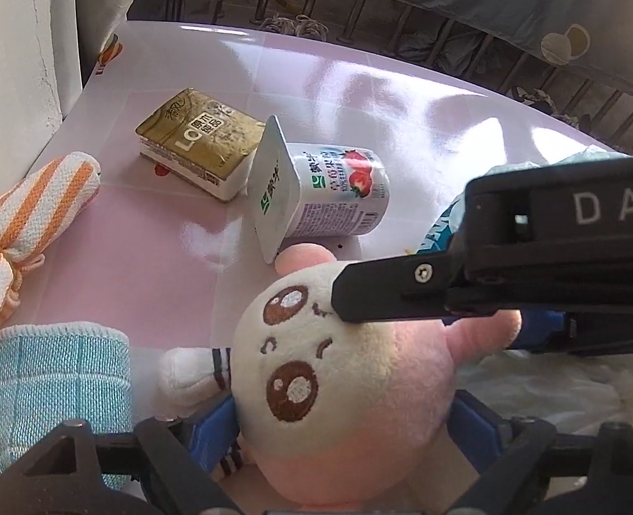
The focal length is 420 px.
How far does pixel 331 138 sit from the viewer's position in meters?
0.30

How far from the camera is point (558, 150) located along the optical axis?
389 millimetres

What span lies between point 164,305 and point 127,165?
10.6 centimetres

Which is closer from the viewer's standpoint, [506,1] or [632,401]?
[632,401]

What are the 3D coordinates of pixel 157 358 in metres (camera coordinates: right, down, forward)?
(-0.075, 0.046, 0.182)

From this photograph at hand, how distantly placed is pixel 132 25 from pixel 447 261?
39.8cm

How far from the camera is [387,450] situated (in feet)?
0.37

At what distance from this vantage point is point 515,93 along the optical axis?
4.409 ft

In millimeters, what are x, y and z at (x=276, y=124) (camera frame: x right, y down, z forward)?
(-21, -69, 211)

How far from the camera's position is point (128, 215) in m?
0.23

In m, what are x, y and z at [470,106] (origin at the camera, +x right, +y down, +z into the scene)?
(0.150, -0.154, 0.381)

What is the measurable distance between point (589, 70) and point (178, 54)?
4.880 feet

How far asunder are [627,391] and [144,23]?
0.46 meters

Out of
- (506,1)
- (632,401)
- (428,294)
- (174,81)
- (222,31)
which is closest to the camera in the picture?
(428,294)

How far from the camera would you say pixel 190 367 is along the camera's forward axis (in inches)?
6.64

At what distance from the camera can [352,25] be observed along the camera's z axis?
1.27 m

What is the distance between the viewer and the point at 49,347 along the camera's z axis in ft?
0.47

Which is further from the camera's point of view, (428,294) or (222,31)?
(222,31)

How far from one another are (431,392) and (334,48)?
35.8 cm

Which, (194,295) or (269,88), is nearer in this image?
(194,295)

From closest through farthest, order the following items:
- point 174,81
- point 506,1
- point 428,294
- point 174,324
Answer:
point 428,294 < point 174,324 < point 174,81 < point 506,1

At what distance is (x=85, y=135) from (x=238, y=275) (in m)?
0.16

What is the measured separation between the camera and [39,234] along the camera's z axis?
17.2 centimetres
